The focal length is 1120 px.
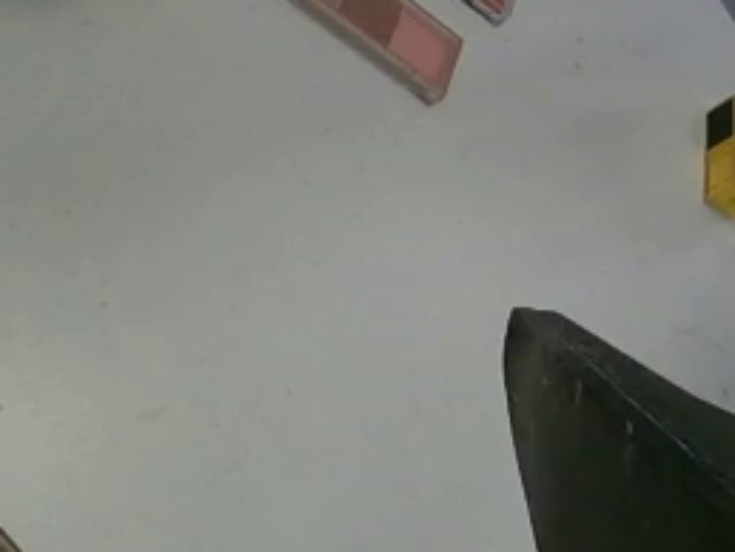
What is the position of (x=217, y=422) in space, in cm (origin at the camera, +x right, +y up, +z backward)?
(-5.6, -5.4, -41.7)

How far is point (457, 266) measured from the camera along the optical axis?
20.71 inches

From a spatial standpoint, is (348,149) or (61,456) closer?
(61,456)

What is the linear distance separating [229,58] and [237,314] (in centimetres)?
12.5

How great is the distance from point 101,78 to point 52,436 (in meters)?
0.154

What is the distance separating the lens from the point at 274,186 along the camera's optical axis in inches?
18.85

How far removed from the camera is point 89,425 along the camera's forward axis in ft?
1.263

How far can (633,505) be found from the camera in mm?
105

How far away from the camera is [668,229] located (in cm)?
63.6

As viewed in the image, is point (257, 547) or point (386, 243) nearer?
point (257, 547)

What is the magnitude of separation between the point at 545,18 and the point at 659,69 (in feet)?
0.301

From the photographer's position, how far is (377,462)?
454 mm

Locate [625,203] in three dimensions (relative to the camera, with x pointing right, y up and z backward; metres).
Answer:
(0.137, 0.040, -0.623)

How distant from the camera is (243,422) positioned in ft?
1.388

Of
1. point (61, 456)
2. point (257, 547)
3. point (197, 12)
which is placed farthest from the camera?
point (197, 12)

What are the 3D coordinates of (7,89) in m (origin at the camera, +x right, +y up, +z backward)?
(-0.139, 0.072, -0.417)

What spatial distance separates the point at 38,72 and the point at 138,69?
4.6 cm

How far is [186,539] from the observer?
390 mm

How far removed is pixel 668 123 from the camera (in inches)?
26.77

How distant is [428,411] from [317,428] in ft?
0.192

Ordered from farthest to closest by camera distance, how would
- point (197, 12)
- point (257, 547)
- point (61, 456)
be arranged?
point (197, 12), point (257, 547), point (61, 456)

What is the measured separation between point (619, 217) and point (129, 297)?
300 millimetres
